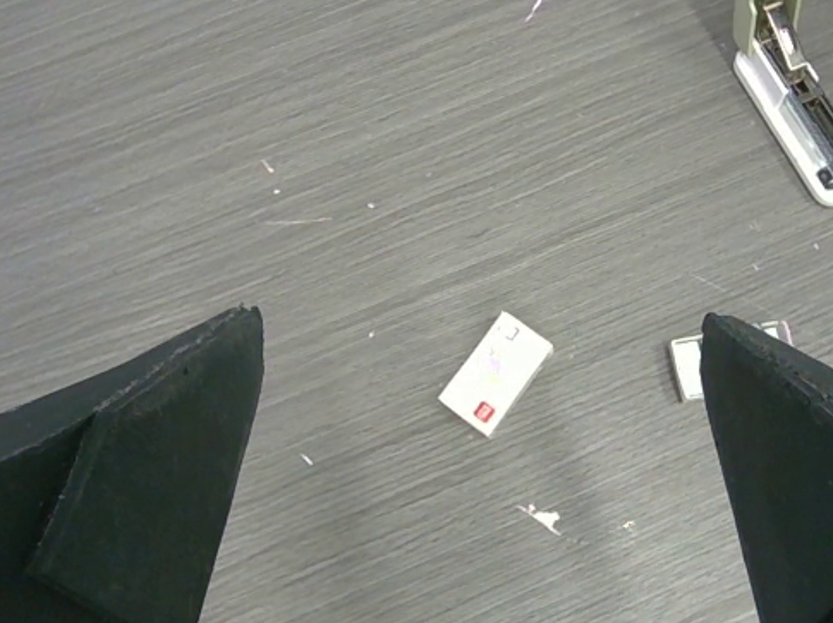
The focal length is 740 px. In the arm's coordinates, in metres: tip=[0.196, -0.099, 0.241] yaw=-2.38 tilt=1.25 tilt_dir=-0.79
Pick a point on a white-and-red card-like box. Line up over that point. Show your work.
White-and-red card-like box: pixel (490, 381)
Spot straight below the gripper: (516, 447)
Error right in the image ~ -0.012 m
Error up in the image ~ 0.029 m
Image right, in the arm's axes = (cos(yaw), sin(yaw)) = (cos(-2.38), sin(-2.38)) = (-0.724, -0.690)
Image up, in the arm's axes = (-sin(yaw), cos(yaw)) = (0.690, -0.724)
Move = error right * image right + error up * image up = -0.012 * (-0.724, -0.690) + 0.029 * (0.690, -0.724) = (0.029, -0.013) m
New position = tip + move = (0.196, -0.099) + (0.029, -0.013) = (0.225, -0.112) m
Length of the move = sqrt(0.029**2 + (-0.013)**2) = 0.032 m
Lined up before moving (within 0.02 m)? 0.032 >= 0.02, so no
